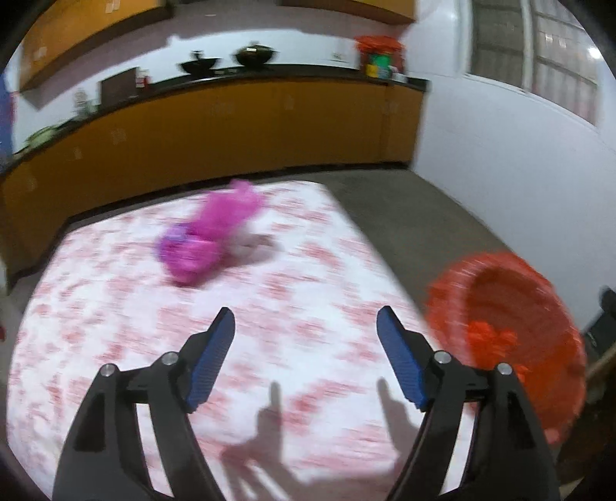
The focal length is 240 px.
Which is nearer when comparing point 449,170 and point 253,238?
point 253,238

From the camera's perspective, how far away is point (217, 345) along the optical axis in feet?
0.294

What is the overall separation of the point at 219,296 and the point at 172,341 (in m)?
0.066

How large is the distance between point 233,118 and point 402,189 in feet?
4.127

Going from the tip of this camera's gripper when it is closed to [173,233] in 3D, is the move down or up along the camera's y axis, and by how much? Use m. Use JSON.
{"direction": "up", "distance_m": 0.054}

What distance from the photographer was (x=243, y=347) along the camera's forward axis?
0.593 ft

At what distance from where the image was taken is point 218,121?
1.244m

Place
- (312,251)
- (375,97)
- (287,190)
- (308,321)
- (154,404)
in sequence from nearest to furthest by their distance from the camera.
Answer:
(154,404) → (308,321) → (312,251) → (287,190) → (375,97)

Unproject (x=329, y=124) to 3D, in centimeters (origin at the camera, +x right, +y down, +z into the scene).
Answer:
(16.0, -88.5, 146.9)

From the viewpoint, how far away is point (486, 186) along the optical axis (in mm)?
1188

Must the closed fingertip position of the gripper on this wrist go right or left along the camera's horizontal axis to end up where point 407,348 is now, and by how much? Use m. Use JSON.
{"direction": "right", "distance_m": 0.039}

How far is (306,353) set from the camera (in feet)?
0.588

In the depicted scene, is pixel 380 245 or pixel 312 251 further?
pixel 380 245

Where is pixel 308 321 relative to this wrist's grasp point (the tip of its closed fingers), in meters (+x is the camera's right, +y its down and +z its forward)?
(0.002, 0.027, 0.073)

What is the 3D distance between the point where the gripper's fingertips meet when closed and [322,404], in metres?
0.079

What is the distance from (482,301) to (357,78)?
5.281 ft

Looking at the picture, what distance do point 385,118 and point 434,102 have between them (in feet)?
1.519

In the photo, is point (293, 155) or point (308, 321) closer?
point (308, 321)

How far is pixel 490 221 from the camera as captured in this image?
122.3cm

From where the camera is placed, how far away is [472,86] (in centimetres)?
100.2

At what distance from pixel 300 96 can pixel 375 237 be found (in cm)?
101.3

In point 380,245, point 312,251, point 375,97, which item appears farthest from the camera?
point 375,97

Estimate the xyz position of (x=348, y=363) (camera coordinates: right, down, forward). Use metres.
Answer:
(0.034, 0.089, 0.173)

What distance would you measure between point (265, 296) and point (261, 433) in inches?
5.02

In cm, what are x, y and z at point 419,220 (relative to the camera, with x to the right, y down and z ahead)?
(66.2, -18.3, 126.6)

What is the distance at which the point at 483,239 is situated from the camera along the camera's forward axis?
1.160m

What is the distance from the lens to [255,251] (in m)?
0.274
